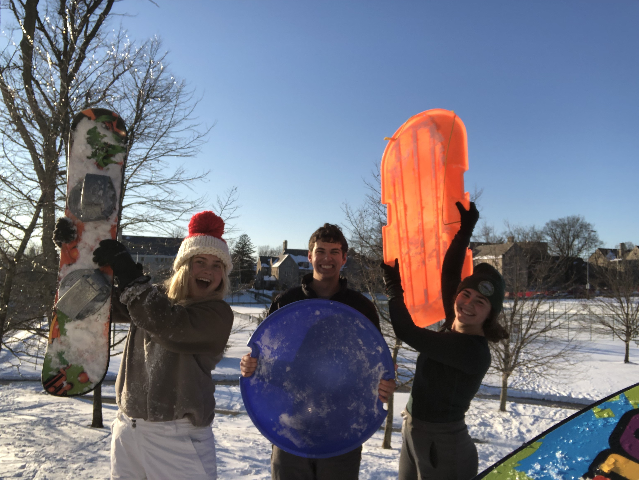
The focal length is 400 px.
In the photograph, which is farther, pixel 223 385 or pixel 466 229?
pixel 223 385

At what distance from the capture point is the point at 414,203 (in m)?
2.64

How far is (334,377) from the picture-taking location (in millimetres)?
2078

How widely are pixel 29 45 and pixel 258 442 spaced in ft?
25.5

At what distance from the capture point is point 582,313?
86.2ft

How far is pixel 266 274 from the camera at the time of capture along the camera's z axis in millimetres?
54094

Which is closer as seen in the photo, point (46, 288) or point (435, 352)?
point (435, 352)

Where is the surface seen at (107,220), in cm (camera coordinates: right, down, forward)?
(-128, -12, 241)

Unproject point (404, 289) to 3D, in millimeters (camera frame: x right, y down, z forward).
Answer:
(558, 326, 2641)

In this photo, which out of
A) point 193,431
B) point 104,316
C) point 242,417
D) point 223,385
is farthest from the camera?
point 223,385

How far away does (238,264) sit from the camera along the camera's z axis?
35.5ft

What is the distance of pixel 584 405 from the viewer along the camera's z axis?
13.4 m

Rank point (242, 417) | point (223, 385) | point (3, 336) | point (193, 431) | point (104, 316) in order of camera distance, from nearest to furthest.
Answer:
point (193, 431), point (104, 316), point (3, 336), point (242, 417), point (223, 385)

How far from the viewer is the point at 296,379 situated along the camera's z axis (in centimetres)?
207

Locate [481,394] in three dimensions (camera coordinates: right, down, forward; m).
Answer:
(5.93, 5.64, 14.66)

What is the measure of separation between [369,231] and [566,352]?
9060 mm

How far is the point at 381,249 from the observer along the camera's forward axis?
320 inches

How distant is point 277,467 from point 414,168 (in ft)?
6.39

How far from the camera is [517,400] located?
14.0m

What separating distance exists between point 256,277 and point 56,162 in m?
32.4

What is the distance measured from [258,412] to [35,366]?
45.6 feet

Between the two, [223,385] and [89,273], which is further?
[223,385]

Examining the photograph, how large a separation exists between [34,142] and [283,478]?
21.2ft
